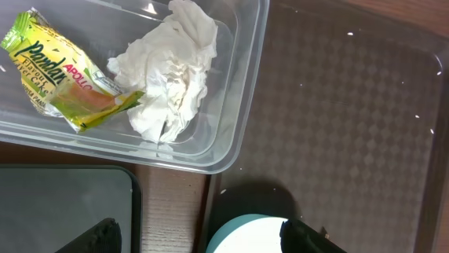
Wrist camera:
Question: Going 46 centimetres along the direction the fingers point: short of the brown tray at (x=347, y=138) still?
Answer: No

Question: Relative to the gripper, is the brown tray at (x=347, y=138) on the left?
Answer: No

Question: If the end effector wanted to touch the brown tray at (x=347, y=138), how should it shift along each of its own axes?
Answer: Right 17.3 centimetres, down 5.5 centimetres and forward 19.8 centimetres

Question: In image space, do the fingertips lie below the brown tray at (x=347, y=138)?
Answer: Yes

